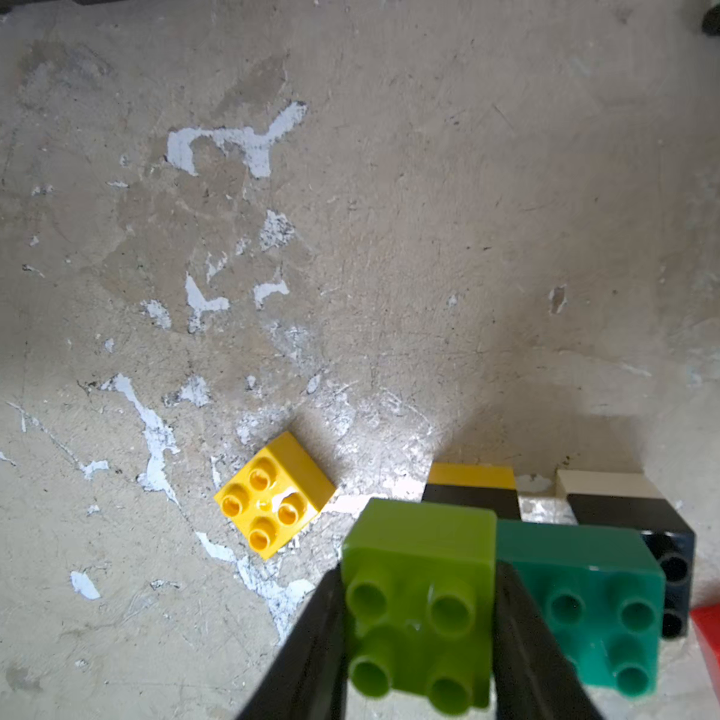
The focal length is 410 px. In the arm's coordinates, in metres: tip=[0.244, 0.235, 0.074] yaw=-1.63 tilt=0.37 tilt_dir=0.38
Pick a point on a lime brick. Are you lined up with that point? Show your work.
Lime brick: at (419, 551)
Where the gripper would land: (416, 589)
Gap right in the picture ≈ 0.003 m
Gap up in the picture ≈ 0.015 m
Picture right, in the arm's axes = (cos(yaw), sin(yaw)) = (cos(-1.63), sin(-1.63)) = (-0.059, -0.998)
Picture up, in the arm's axes = (-sin(yaw), cos(yaw)) = (0.998, -0.059)
Move = gap right × picture right + gap up × picture up = 0.003 × (-0.059, -0.998) + 0.015 × (0.998, -0.059) = (0.015, -0.004) m
Goal = tip + move = (0.244, 0.235) + (0.015, -0.004) = (0.259, 0.231) m
Length of the move = √(0.015² + (-0.004)²) = 0.016 m
Lined up (within 0.02 m)? 0.016 < 0.02, so yes
